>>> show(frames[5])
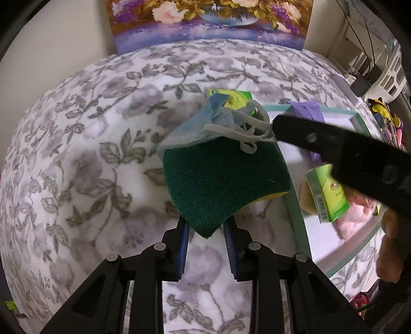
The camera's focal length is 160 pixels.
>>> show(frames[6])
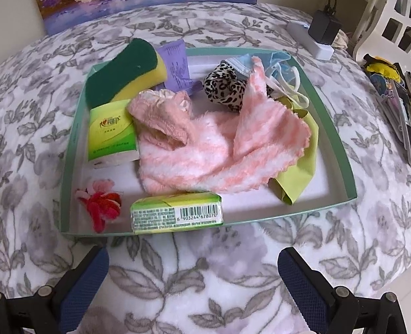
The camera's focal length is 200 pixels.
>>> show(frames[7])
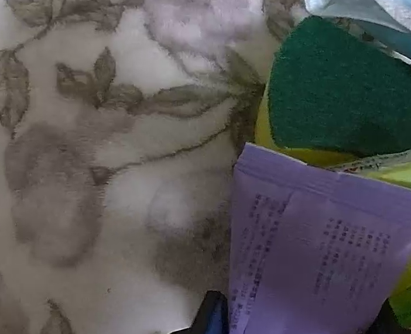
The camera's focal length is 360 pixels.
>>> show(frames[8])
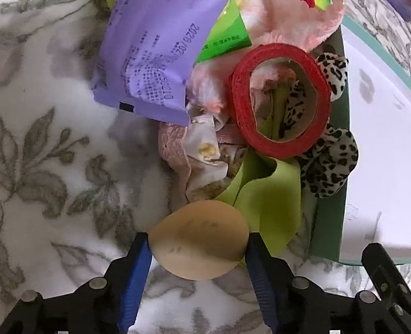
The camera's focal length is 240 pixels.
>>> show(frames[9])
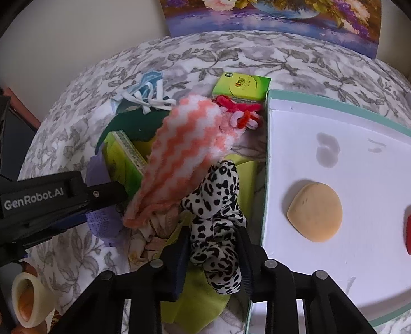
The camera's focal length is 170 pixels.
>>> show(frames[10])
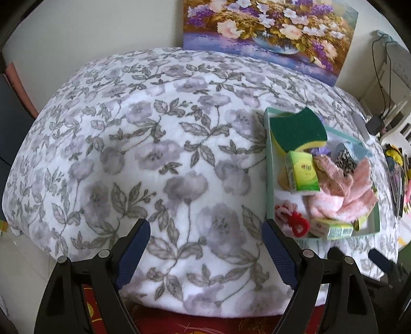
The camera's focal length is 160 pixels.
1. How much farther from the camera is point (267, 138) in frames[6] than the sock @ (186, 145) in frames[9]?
56 millimetres
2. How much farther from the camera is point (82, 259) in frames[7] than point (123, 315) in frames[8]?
77 millimetres
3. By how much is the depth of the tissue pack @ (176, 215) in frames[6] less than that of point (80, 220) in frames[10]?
60 millimetres
